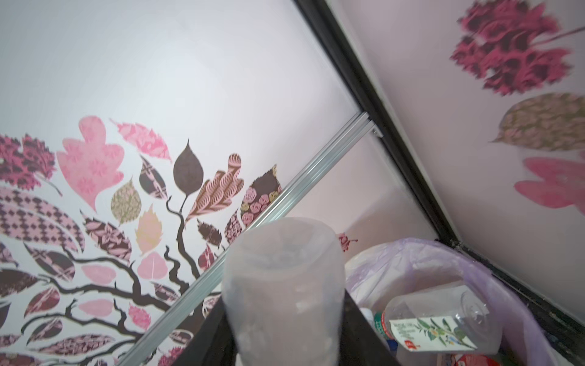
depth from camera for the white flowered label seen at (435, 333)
Roughly 27.2 centimeters from the viewpoint.
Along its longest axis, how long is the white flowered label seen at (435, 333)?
around 10.6 centimeters
